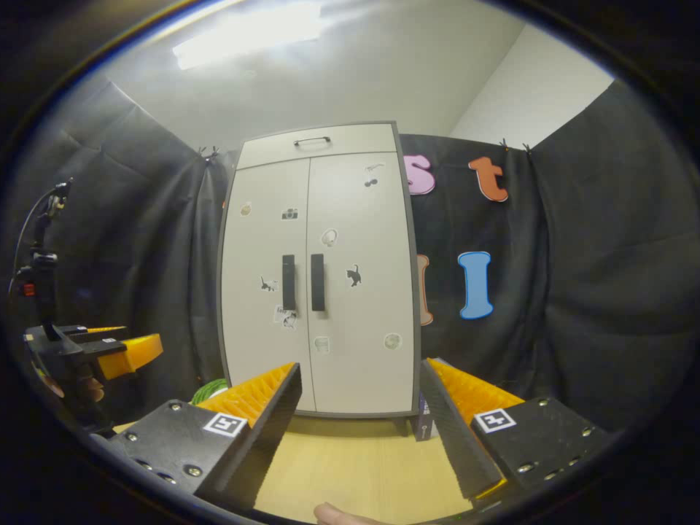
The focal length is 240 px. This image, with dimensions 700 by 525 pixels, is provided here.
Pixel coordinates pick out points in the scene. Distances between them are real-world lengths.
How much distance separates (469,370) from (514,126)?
1689mm

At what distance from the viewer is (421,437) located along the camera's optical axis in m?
0.416

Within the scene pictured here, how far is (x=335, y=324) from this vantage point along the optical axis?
20.38 inches

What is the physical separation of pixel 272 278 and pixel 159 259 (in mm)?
634

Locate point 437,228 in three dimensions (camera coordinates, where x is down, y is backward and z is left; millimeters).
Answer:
(-160, -903, -359)

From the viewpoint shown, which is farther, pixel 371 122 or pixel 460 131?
pixel 460 131

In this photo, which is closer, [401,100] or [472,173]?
[472,173]

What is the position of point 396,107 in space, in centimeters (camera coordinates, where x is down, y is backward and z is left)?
(-162.4, -167.7, -40.7)

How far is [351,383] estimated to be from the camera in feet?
1.603

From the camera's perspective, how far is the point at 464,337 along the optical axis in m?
0.839

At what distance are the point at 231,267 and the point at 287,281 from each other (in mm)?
171

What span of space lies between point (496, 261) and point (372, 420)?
0.847 meters

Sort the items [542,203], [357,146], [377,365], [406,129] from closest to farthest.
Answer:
[377,365], [357,146], [542,203], [406,129]

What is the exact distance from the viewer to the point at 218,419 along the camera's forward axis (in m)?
0.060

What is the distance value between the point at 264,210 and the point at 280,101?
5.564ft

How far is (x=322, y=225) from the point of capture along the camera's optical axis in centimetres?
56.3

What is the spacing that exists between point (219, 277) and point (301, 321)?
0.833ft

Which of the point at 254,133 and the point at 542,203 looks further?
the point at 254,133

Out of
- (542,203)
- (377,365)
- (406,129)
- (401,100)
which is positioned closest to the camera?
(377,365)

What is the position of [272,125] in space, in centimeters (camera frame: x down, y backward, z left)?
(-146.8, -175.8, 74.1)

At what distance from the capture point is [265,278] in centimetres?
54.8

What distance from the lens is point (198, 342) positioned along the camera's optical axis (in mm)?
790

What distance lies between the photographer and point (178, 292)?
2.540 ft
